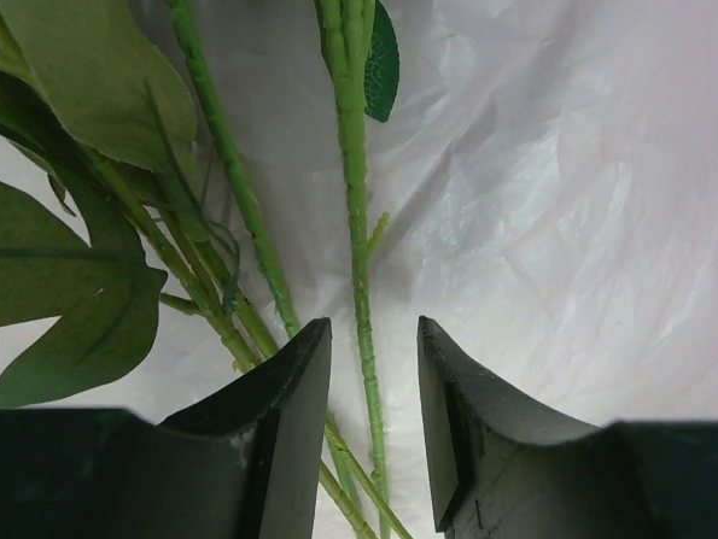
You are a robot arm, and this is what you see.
Give an estimate of the distance between pixel 657,25 and pixel 25,83.
A. 93 mm
B. 215 mm
C. 61 mm
D. 141 mm
D
Say how far pixel 42,21 is from pixel 664,479.
A. 154 mm
B. 51 mm
C. 30 mm
D. 89 mm
D
Please tell me the depth of pixel 664,479 as seen from the camera.
A. 47 mm
B. 72 mm
C. 30 mm
D. 20 mm
C
How far off is pixel 101,218 from whoever took this picture?
A. 97 mm
B. 45 mm
A
In the actual world, pixel 286,17 is how far from pixel 316,393?
A. 62 mm
B. 43 mm
C. 130 mm
D. 90 mm
D
Note to self: check how much farther pixel 657,25 is from the camera than pixel 25,83.
A. 70 mm
B. 146 mm
C. 16 mm
D. 34 mm
D
